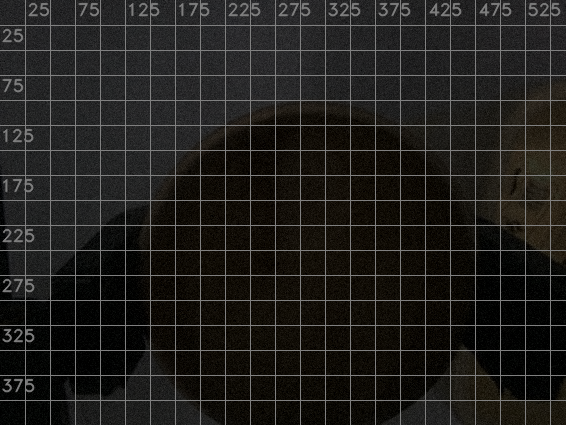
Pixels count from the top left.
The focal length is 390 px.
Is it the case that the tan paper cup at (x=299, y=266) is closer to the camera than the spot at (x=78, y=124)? yep
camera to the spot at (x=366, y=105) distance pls about 11.5 inches
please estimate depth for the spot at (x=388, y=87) about 11.4 inches
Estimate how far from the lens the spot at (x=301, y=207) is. about 6.3 inches
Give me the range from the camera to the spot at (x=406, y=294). about 4.1 inches
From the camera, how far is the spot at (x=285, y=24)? about 10.8 inches
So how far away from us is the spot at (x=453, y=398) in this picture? about 6.8 inches
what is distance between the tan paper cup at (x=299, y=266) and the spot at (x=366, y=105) about 6.8 inches
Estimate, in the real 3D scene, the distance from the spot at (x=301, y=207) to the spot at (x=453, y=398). about 4.3 inches
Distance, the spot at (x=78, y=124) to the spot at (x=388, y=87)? about 9.1 inches
